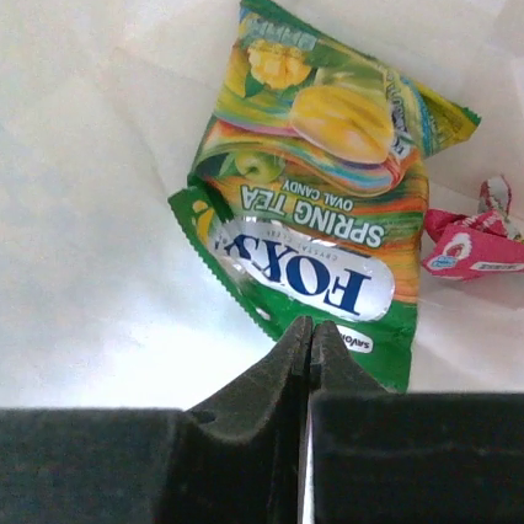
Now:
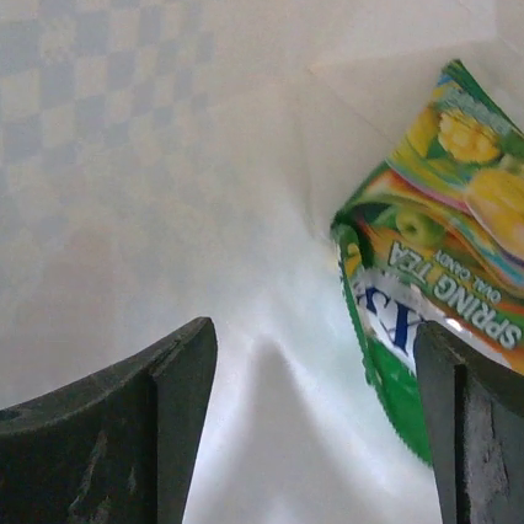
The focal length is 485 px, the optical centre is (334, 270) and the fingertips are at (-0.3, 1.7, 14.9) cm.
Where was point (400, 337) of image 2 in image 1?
[274, 272]
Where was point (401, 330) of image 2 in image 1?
[274, 265]
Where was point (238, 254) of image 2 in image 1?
[92, 253]
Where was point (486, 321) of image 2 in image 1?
[348, 230]
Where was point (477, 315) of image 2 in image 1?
[338, 227]
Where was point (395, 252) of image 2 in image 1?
[246, 195]
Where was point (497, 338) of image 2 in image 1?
[364, 242]
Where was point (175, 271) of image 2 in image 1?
[24, 292]
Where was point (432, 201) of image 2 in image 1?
[262, 136]
